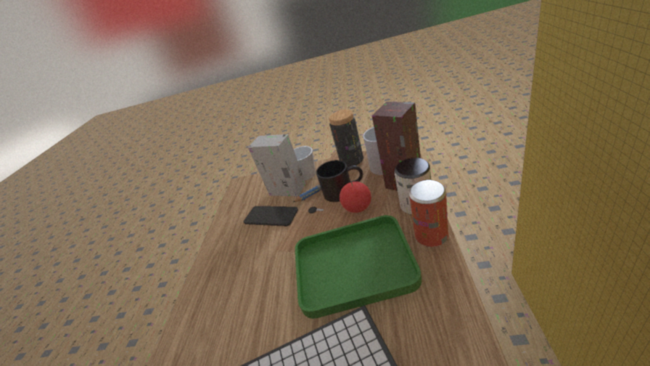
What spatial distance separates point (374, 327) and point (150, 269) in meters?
1.828

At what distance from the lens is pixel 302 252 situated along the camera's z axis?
2.363 feet

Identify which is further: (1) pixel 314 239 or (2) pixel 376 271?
(1) pixel 314 239

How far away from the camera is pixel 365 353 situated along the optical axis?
496 mm

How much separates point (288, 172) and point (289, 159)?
35 mm

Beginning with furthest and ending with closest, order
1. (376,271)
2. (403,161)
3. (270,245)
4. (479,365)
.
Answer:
(270,245)
(403,161)
(376,271)
(479,365)

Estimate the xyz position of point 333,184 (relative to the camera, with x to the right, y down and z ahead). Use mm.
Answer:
(21, 3, 804)

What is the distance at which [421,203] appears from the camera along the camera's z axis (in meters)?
0.582

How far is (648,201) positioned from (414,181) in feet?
1.297

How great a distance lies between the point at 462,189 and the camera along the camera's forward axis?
180.5cm

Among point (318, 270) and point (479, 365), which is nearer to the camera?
point (479, 365)

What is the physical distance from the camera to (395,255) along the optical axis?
2.122ft

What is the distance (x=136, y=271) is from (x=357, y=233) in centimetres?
177.8

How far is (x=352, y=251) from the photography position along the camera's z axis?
2.246ft

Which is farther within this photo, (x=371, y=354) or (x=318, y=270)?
(x=318, y=270)

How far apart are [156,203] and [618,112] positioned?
107.59 inches

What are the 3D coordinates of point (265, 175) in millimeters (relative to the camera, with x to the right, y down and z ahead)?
(-162, -21, 892)

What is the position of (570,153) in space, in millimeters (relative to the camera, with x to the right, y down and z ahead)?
(580, -69, 767)

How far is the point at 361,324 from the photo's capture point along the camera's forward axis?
53.4 centimetres

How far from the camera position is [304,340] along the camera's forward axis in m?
0.538

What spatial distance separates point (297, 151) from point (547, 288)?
0.897m

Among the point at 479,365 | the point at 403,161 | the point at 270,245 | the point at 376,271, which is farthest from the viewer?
the point at 270,245

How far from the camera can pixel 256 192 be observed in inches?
38.24
